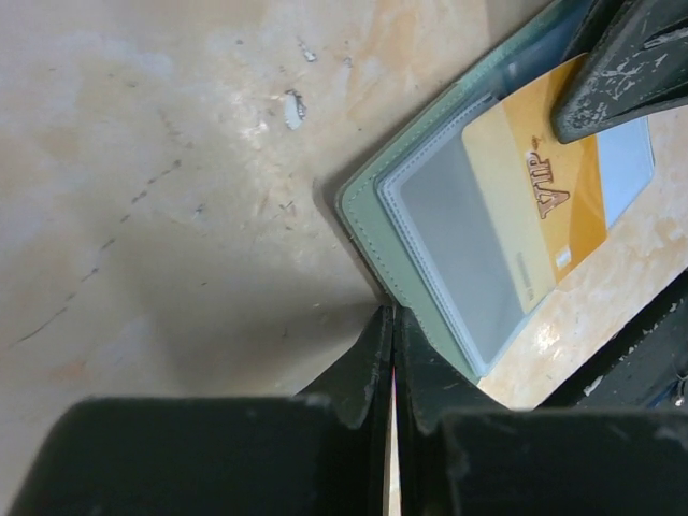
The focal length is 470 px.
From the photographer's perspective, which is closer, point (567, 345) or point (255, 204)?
point (255, 204)

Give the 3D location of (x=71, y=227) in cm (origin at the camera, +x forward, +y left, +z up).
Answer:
(10.2, 5.6, 0.6)

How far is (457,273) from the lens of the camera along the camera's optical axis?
0.511 feet

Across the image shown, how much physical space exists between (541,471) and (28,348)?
10.8 centimetres

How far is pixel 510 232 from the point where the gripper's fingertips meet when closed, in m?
0.054

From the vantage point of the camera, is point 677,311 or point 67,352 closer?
point 67,352

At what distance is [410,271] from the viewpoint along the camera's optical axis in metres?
0.147

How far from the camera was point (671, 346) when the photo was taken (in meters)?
0.291

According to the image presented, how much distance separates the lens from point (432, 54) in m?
0.139

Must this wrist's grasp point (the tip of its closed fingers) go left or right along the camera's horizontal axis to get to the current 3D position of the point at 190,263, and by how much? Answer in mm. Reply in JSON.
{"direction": "left", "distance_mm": 53}

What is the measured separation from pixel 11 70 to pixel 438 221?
0.108 metres

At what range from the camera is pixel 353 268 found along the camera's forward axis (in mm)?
142

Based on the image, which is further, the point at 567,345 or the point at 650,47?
the point at 567,345

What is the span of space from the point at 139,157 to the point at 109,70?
18mm

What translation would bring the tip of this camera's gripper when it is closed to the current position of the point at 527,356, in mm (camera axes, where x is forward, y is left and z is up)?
(56, -68, -26)

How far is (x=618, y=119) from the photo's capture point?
0.146 m

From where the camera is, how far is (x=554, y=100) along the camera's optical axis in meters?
0.152

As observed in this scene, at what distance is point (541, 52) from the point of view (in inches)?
6.07

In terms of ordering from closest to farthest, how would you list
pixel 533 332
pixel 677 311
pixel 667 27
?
pixel 667 27 < pixel 533 332 < pixel 677 311

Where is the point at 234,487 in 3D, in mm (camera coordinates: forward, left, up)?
(30, 7, -15)

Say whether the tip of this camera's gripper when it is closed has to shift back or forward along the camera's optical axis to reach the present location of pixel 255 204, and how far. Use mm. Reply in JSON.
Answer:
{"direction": "back", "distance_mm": 26}

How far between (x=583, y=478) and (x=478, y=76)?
13.9 cm

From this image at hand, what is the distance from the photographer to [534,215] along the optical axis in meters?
0.165

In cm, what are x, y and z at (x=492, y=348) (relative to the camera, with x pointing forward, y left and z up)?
(17.6, -5.8, -3.5)

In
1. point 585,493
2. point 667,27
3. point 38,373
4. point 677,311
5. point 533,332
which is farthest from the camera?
point 677,311

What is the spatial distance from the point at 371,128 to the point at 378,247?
35 millimetres

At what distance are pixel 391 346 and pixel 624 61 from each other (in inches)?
4.46
